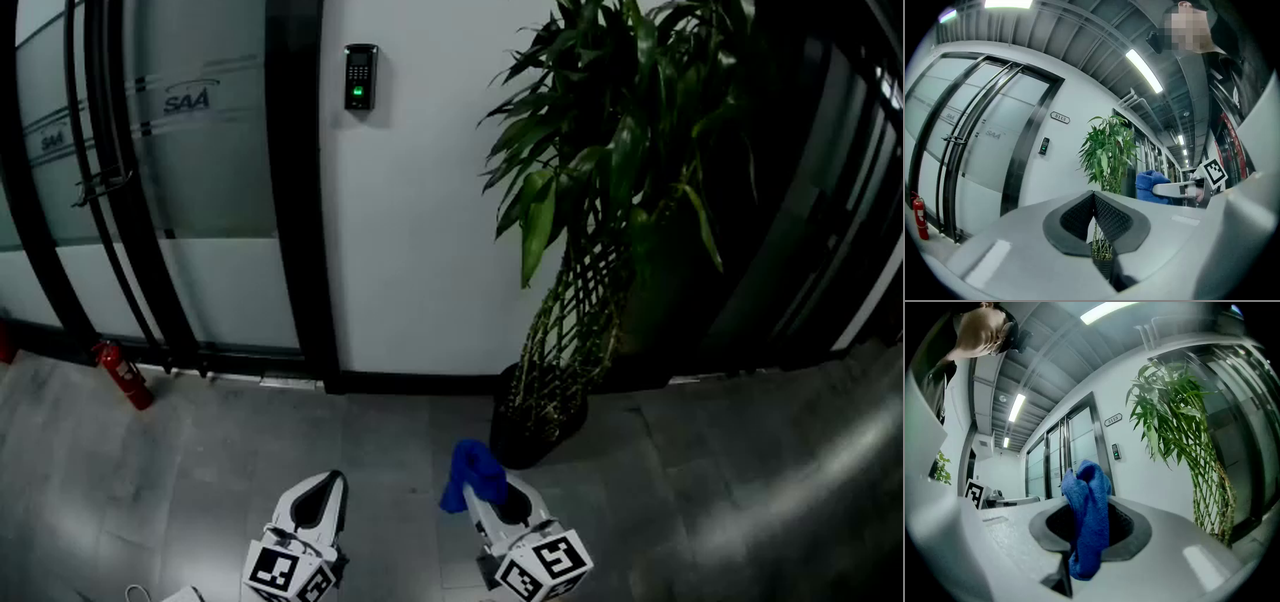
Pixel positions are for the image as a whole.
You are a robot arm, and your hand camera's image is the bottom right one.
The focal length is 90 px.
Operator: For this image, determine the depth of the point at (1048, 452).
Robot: 222 cm
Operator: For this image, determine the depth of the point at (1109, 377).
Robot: 131 cm
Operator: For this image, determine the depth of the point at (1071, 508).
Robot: 7 cm
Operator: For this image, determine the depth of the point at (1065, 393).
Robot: 210 cm
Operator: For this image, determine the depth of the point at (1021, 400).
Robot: 164 cm
